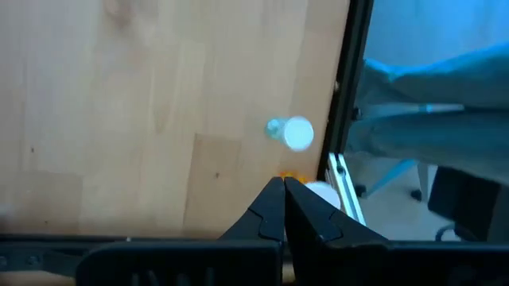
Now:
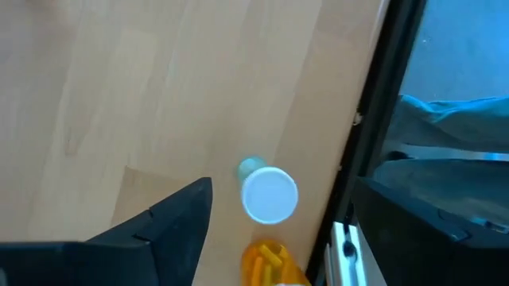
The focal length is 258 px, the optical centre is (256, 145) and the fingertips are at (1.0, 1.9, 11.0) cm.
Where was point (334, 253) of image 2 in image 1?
[331, 172]
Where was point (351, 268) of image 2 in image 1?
[343, 180]
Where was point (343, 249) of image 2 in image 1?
[336, 169]
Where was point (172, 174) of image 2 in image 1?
[225, 134]
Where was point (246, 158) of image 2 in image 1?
[270, 120]
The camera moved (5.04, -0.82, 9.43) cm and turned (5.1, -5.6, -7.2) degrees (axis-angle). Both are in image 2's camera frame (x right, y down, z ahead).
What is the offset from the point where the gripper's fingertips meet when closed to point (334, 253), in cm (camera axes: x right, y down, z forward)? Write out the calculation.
In image 1: (331, 172)
Lens distortion: small
Without the rotation = (331, 172) rotated by (-5.1, 5.6, 7.2) degrees = (355, 208)
Disparity in y = 208 - 253 = -45 px
Pixels from centre = 208 - 145 = 63 px
Depth = (focal length * move down - pixels from centre * move ahead) / disparity = (258 * (-0.82) - 63 * 9.43) / (-45) = (-211.56 - 594.09) / (-45) = -805.65 / (-45) = 17.9 cm
Right of the camera = (x - centre x) * depth / focal length = (334 - 256) * 17.9 / 258 = 5.4 cm
Down from the camera = (y - centre y) * depth / focal length = (253 - 145) * 17.9 / 258 = 7.5 cm
Offset = (right, down, depth) - fingertips = (5.4, 7.5, 17.9) - (1.0, 1.9, 11.0) = (4.4, 5.6, 6.9) cm
Between the fingers? no
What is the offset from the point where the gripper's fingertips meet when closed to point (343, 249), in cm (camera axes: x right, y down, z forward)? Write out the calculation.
In image 1: (336, 169)
Lens distortion: small
Without the rotation = (336, 169) rotated by (-5.1, 5.6, 7.2) degrees = (361, 206)
Disparity in y = 206 - 249 = -43 px
Pixels from centre = 206 - 145 = 61 px
Depth = (focal length * move down - pixels from centre * move ahead) / disparity = (258 * (-0.82) - 61 * 9.43) / (-43) = (-211.56 - 575.23) / (-43) = -786.79 / (-43) = 18.3 cm
Right of the camera = (x - centre x) * depth / focal length = (343 - 256) * 18.3 / 258 = 6.2 cm
Down from the camera = (y - centre y) * depth / focal length = (249 - 145) * 18.3 / 258 = 7.4 cm
Offset = (right, down, depth) - fingertips = (6.2, 7.4, 18.3) - (1.0, 1.9, 11.0) = (5.2, 5.5, 7.3) cm
Between the fingers? no
